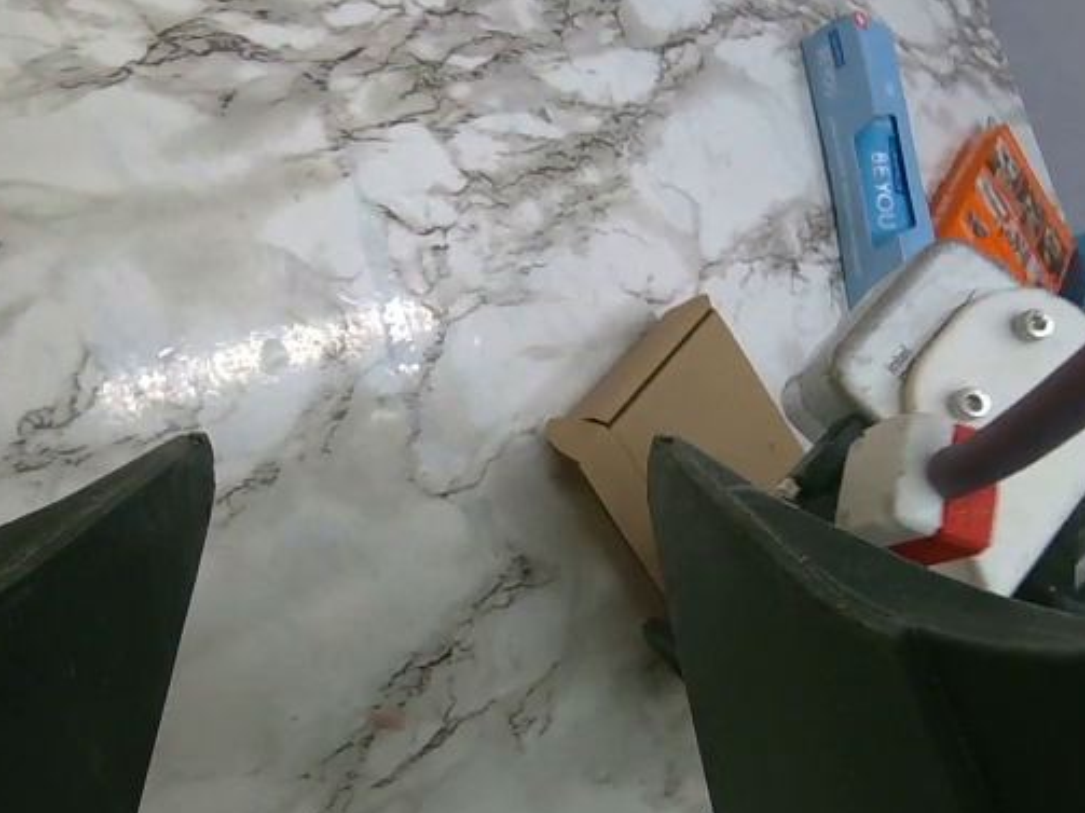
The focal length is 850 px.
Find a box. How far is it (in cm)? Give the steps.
Location: (848, 54)
Edge pixels: (825, 164), (916, 147)
Apparent span = √((916 − 825)² + (164 − 147)²) = 93 px
Physical span ≈ 4.9 cm
Distance = focal length × physical span / apparent span = 850 × 4.9 / 93 = 44.8 cm
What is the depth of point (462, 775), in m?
0.257
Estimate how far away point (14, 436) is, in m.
0.210
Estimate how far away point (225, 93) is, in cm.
26.4
